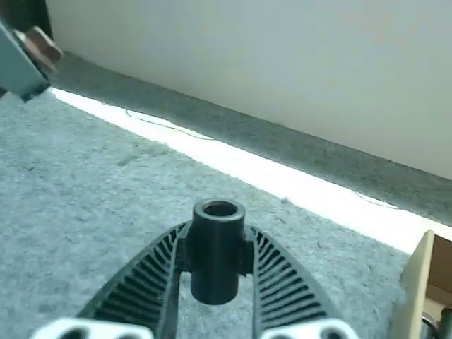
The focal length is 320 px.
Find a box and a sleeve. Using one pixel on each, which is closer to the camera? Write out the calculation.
Box: at (417, 297), depth ≈ 19.8 cm
Sleeve: at (217, 255), depth ≈ 11.1 cm
Comparison: 11.1 < 19.8
Closer: sleeve
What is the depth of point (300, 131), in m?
0.495
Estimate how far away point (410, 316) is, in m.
0.191
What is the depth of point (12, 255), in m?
0.255
